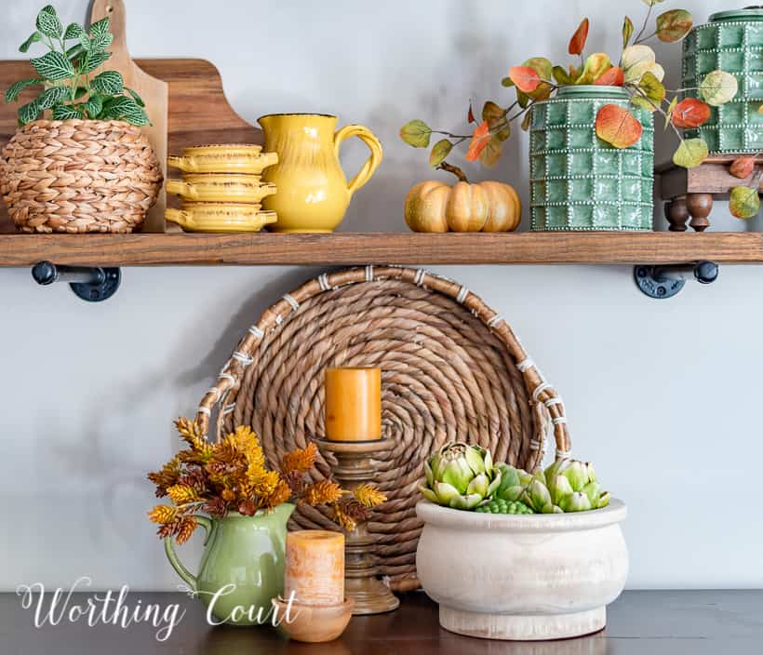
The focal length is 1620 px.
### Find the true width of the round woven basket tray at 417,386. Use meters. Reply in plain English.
My estimate is 0.46m.

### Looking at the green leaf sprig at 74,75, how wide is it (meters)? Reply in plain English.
Around 0.19m, I'd say.

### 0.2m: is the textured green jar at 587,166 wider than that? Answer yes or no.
no

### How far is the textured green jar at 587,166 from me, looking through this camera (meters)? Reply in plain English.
It's about 2.02m away.

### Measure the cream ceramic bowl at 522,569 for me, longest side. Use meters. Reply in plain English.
Roughly 0.26m at its longest.

